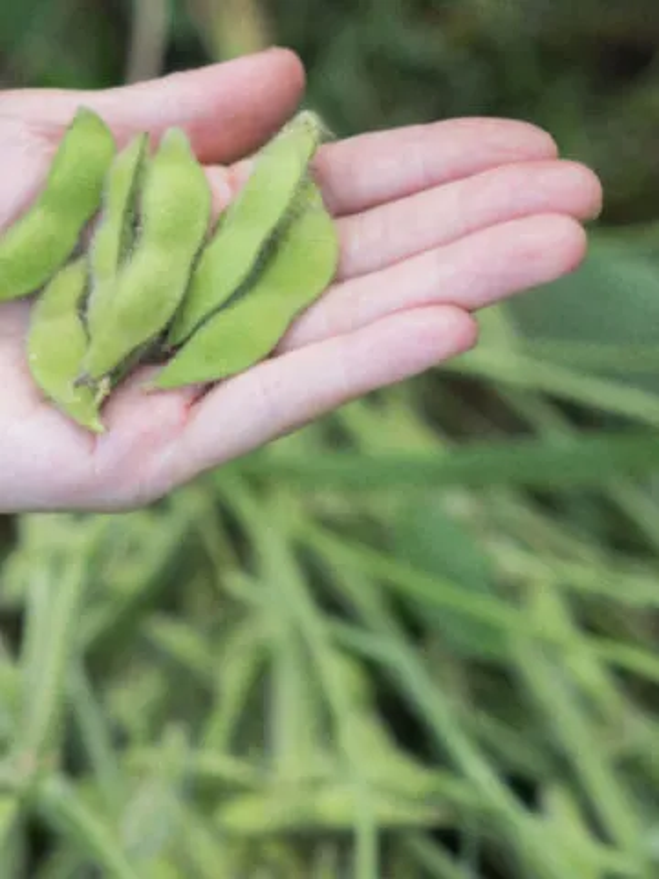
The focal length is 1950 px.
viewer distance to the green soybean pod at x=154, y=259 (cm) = 37.8
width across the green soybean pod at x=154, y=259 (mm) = 12
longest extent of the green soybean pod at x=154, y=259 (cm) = 4.8
